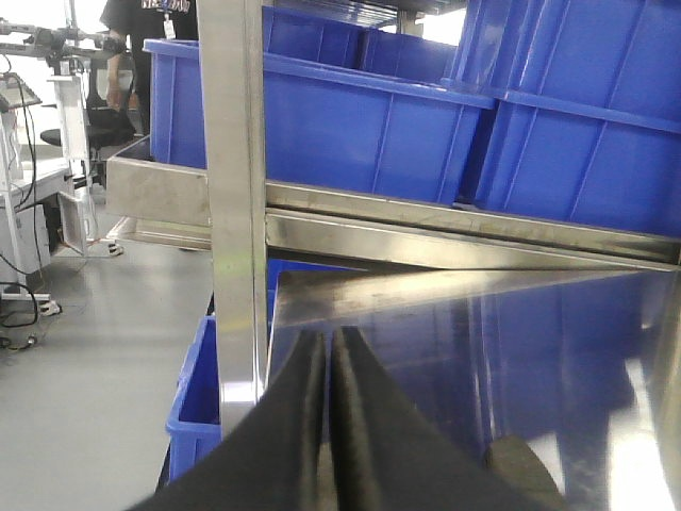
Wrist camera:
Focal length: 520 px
Q: what depth is the point at (229, 323) at
A: 0.673m
Q: How far away does the point at (205, 358) sit from the point where this was shot?
A: 1.045m
Q: The point at (486, 287) is how far from the camera?
A: 0.610m
Q: How far is the point at (55, 369) from me, looking through this camera?
A: 1.867m
Q: I'm trying to figure out if the point at (216, 51) or the point at (236, 452) is closer to the camera. Which?
A: the point at (236, 452)
Q: Please tell me the depth of the point at (371, 411) as seen from the camera.
A: 0.082m
